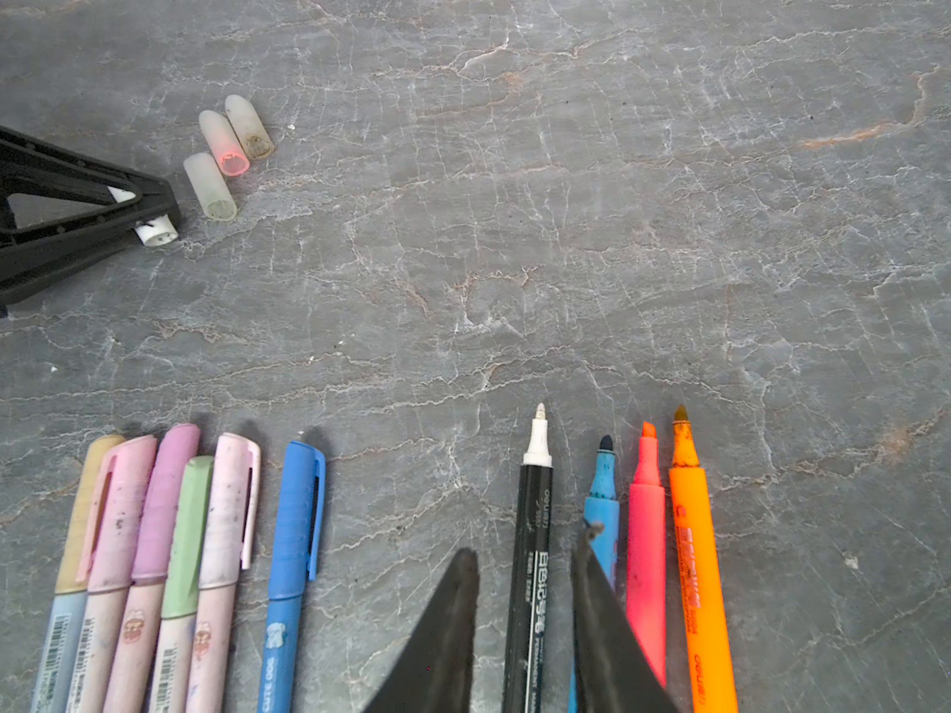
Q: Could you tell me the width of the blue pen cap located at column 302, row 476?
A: 1.8 centimeters or so.
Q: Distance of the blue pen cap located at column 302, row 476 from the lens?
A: Roughly 17.7 centimeters from the viewpoint.
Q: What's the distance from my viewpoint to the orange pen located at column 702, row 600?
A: Estimated at 15.7 centimeters.
